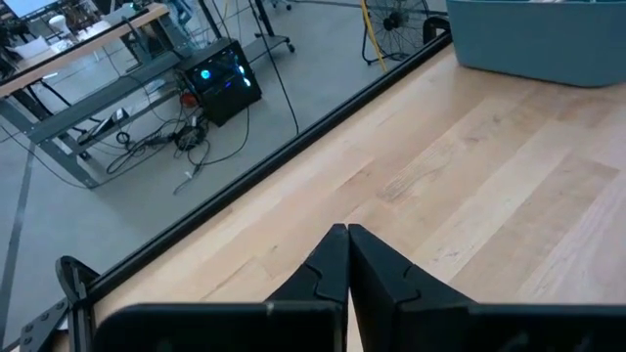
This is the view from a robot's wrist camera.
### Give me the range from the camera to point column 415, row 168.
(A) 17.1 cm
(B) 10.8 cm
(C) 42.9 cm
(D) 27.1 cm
C

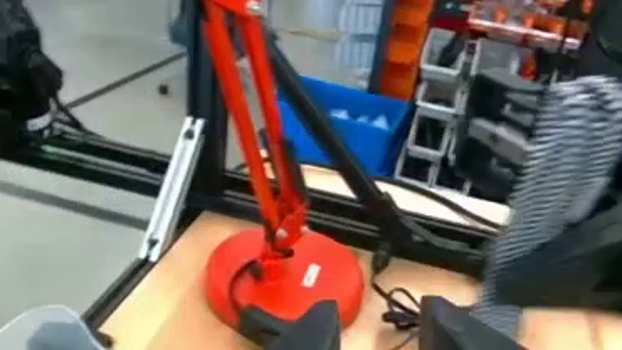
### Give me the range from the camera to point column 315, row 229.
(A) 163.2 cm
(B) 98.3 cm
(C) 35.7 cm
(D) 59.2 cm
D

